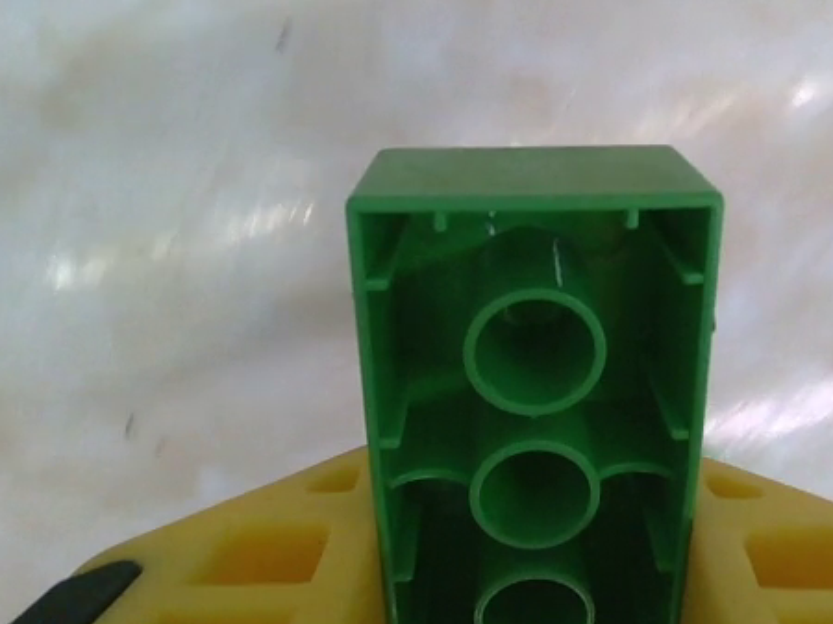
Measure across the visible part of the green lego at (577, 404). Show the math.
Real size ~ 3.1 cm
Edges: (365, 404), (702, 404)
Size in pixels = 702 - 365 = 337 px
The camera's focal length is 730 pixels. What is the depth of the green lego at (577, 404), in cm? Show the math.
Depth = focal length * real size / size in pixels = 730 * 3.1 / 337 = 6.7 cm
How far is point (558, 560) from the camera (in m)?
0.077
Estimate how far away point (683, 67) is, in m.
0.154
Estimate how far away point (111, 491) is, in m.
0.138
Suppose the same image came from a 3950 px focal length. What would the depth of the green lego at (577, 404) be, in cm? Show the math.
Depth = focal length * real size / size in pixels = 3950 * 3.1 / 337 = 36.3 cm
